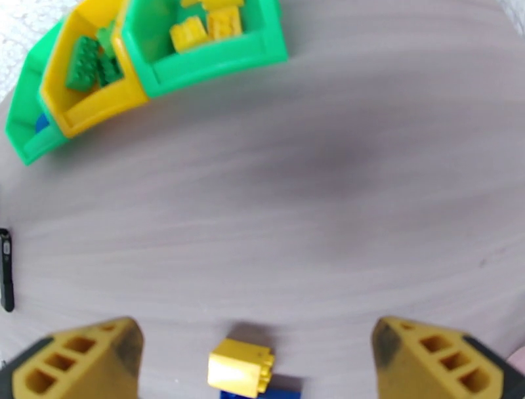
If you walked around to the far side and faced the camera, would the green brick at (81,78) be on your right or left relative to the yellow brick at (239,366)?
right
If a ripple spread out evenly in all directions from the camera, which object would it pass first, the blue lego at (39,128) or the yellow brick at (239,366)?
the yellow brick
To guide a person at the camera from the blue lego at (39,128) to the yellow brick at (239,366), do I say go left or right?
right
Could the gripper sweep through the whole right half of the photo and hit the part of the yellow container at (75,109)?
no
